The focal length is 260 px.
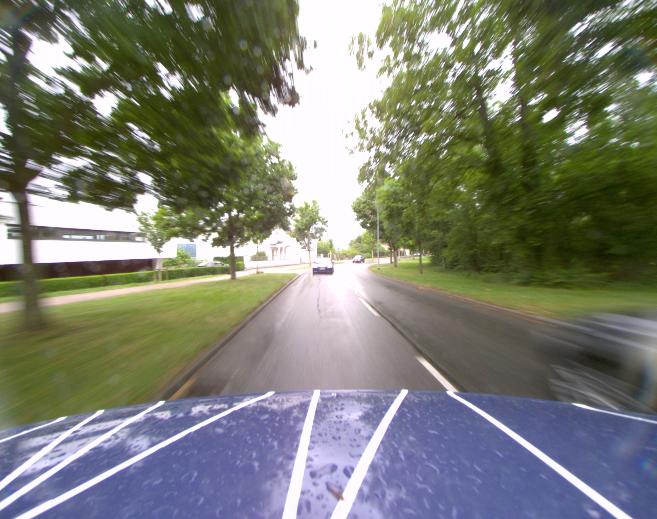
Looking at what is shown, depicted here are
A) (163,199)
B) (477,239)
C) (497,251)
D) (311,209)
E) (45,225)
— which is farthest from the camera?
(311,209)

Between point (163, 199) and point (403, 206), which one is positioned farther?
point (403, 206)

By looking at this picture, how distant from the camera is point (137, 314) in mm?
6465

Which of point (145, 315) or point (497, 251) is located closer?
point (145, 315)

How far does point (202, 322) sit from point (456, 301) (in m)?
8.20

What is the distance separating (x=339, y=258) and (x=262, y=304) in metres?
53.2

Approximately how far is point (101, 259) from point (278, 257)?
2786 centimetres

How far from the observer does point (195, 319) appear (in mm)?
6020

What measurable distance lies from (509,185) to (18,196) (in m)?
13.9

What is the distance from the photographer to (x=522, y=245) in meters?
11.1

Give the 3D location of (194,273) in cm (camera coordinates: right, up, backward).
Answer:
(-1291, -135, -2433)

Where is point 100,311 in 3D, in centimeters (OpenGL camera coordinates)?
(-669, -152, -731)

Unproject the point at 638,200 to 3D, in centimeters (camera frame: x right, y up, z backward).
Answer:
(1174, 221, -1040)

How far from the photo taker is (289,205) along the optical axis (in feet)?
50.1

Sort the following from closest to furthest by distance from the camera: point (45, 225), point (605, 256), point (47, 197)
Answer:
point (47, 197)
point (605, 256)
point (45, 225)

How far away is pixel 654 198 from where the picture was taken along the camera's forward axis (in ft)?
32.0

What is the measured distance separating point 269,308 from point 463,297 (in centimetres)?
685

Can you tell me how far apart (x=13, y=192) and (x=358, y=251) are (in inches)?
2809

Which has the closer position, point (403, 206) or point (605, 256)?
point (605, 256)

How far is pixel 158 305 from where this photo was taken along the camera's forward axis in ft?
25.2

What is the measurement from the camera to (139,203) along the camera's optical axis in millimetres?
5737

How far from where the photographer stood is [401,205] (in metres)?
19.0

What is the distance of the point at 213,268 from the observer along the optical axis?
25.0 metres
